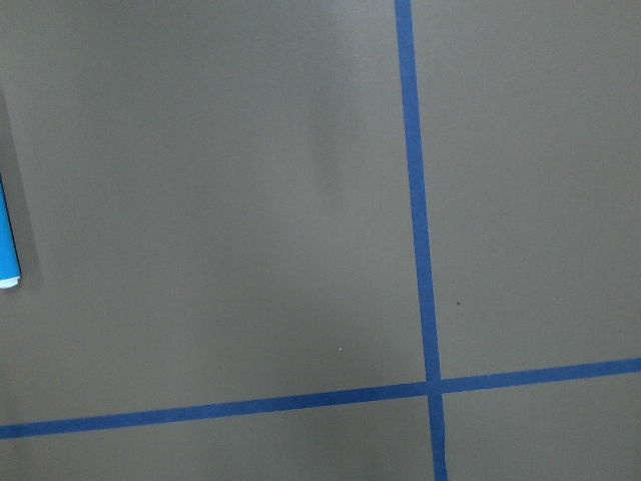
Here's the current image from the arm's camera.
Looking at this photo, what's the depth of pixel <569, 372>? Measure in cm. It's 31.8 cm away.
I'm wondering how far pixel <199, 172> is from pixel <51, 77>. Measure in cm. ~11.2 cm
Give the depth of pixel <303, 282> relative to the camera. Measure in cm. Pixel <303, 282> sits about 31.2 cm away.
